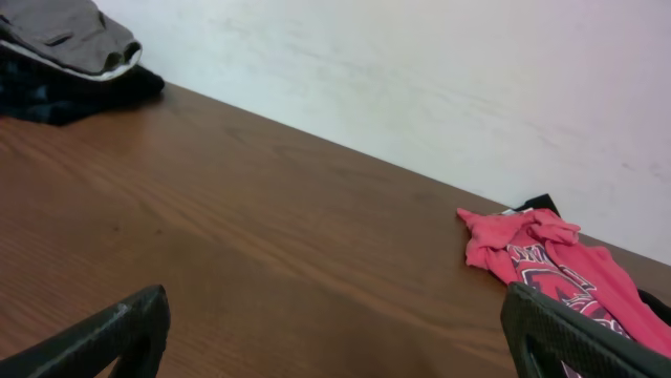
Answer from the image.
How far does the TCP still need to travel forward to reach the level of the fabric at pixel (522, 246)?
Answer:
31.1 cm
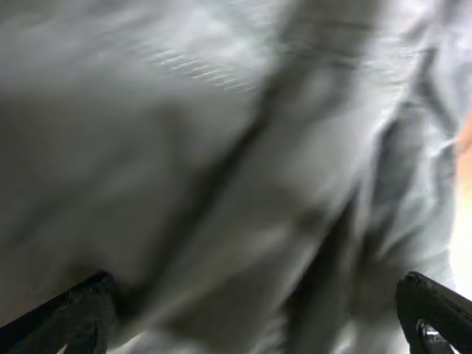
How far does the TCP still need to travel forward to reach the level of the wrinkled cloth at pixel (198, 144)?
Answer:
4.7 cm
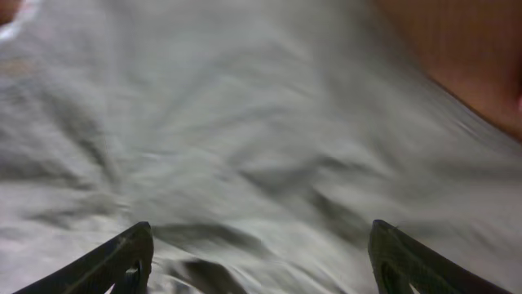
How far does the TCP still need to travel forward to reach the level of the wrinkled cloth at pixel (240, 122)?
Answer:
14.7 cm
